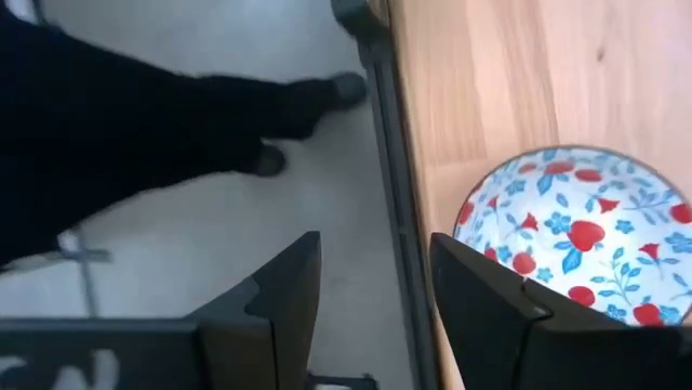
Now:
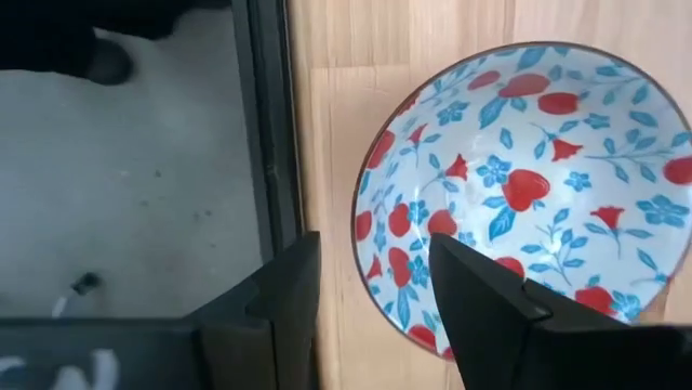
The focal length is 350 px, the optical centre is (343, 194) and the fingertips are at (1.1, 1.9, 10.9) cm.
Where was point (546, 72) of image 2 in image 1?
[566, 160]
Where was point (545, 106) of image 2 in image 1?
[581, 178]
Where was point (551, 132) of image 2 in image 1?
[594, 193]
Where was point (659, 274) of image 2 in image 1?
[688, 290]
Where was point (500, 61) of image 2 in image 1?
[529, 158]
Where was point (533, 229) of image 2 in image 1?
[598, 264]
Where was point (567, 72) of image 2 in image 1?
[579, 159]
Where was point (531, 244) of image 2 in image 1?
[598, 275]
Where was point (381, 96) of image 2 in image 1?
[469, 181]
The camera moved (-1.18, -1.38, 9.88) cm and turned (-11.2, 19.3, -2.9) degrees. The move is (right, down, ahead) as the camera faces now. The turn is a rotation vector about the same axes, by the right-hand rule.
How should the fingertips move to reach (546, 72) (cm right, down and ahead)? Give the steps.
Match in image 1: (566, 160)
Lens distortion: small
With the camera's turn undone = (566, 160) rotated by (11.2, -19.3, 2.9) degrees = (432, 105)
Disparity in x = 432 − 546 = -114 px
Pixels from centre = 432 − 343 = 89 px
Depth = (focal length × move right − pixels from centre × move ahead) ÷ disparity = (350 × (-1.18) − 89 × 9.88) ÷ (-114) = (-413 − 879.32) ÷ (-114) = -1292.32 ÷ (-114) = 11.3 cm
Right of the camera = (x − centre x) × depth ÷ focal length = (546 − 343) × 11.3 ÷ 350 = 6.6 cm
Down from the camera = (y − centre y) × depth ÷ focal length = (72 − 194) × 11.3 ÷ 350 = -3.9 cm
From the fingertips = (right, down, depth) − fingertips = (6.6, -3.9, 11.3) − (1.1, 1.9, 10.9) = (5.5, -5.8, 0.4) cm
Between the fingers? no
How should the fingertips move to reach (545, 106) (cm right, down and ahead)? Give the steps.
Match in image 1: (581, 178)
Lens distortion: small
With the camera's turn undone = (581, 178) rotated by (11.2, -19.3, 2.9) degrees = (441, 123)
Disparity in x = 441 − 545 = -104 px
Pixels from centre = 441 − 343 = 98 px
Depth = (focal length × move right − pixels from centre × move ahead) ÷ disparity = (350 × (-1.18) − 98 × 9.88) ÷ (-104) = (-413 − 968.24) ÷ (-104) = -1381.24 ÷ (-104) = 13.3 cm
Right of the camera = (x − centre x) × depth ÷ focal length = (545 − 343) × 13.3 ÷ 350 = 7.7 cm
Down from the camera = (y − centre y) × depth ÷ focal length = (106 − 194) × 13.3 ÷ 350 = -3.3 cm
From the fingertips = (right, down, depth) − fingertips = (7.7, -3.3, 13.3) − (1.1, 1.9, 10.9) = (6.6, -5.2, 2.4) cm
Between the fingers? no
